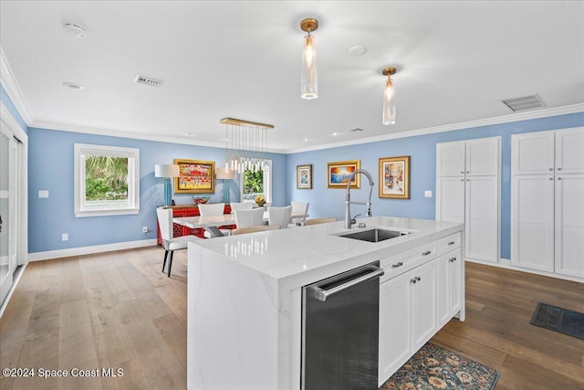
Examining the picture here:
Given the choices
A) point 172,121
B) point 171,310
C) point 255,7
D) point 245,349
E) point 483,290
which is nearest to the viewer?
point 245,349

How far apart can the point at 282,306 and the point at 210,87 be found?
264 centimetres

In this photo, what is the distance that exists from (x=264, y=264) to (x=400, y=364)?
3.95 ft

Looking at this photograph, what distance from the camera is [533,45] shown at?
2156 millimetres

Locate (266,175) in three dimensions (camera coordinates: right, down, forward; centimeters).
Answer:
(-70, -53, 793)

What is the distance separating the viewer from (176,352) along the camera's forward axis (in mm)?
2139

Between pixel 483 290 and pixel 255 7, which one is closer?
pixel 255 7

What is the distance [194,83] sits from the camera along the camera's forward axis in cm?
292

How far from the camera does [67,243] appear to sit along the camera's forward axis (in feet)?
16.2

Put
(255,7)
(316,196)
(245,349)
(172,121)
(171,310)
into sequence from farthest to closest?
1. (316,196)
2. (172,121)
3. (171,310)
4. (255,7)
5. (245,349)

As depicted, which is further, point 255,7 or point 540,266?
point 540,266

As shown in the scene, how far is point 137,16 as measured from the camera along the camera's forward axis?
1.79m

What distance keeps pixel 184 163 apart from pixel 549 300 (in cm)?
628

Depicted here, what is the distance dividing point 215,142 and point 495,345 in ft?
19.8

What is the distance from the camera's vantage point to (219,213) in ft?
17.0

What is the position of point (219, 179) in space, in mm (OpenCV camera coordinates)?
(-1736, -371, 6816)

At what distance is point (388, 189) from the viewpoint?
580 centimetres

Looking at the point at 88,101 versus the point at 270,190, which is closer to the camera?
the point at 88,101

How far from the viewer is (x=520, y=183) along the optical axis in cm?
411

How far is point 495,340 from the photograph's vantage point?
230 centimetres

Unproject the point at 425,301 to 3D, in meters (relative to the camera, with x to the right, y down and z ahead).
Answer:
(0.94, 0.75, 1.99)

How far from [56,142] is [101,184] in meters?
0.98

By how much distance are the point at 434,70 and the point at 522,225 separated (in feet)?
9.67
